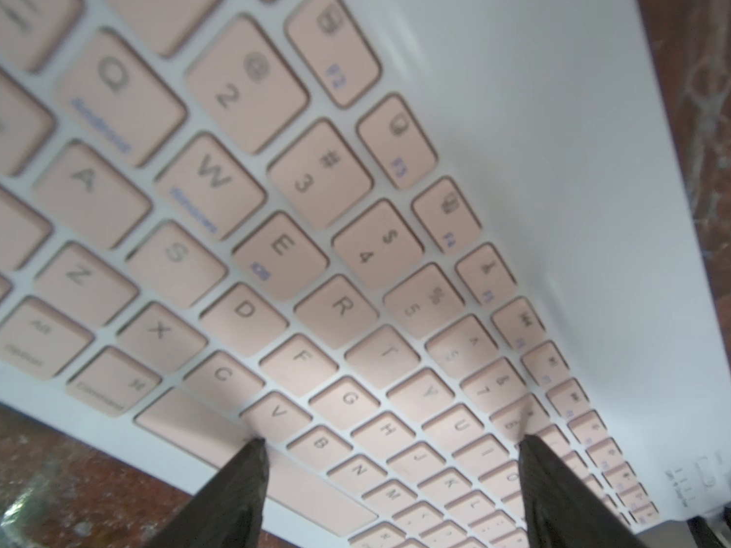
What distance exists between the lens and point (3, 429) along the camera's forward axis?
0.295 feet

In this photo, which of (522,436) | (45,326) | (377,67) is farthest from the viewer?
(522,436)

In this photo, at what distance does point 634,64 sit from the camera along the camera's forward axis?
0.05 meters

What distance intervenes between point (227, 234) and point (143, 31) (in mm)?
31

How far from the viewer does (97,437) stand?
0.303 feet

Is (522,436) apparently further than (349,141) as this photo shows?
Yes

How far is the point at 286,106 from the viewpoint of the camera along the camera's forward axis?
0.179 ft

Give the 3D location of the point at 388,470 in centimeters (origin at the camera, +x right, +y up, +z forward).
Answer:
(0.8, -5.6, 10.2)

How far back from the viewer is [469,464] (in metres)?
0.10

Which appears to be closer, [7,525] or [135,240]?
[135,240]

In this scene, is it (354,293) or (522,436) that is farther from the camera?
(522,436)

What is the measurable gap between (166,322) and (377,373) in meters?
0.05

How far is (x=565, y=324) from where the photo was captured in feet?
0.25

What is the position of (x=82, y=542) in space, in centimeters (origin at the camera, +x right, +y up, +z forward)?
(-9.3, -8.3, 11.8)

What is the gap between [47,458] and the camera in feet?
0.31

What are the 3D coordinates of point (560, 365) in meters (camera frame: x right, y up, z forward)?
(0.051, -0.022, 0.082)

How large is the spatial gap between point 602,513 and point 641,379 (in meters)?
0.04

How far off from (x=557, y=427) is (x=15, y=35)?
13.8cm

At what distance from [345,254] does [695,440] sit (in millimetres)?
127

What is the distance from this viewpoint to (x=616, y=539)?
5.7 centimetres

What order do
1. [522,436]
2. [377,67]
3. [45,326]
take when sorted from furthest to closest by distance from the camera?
[522,436] > [45,326] > [377,67]

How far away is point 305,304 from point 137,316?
0.04 meters

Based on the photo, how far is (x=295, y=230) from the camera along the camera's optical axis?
0.212 ft
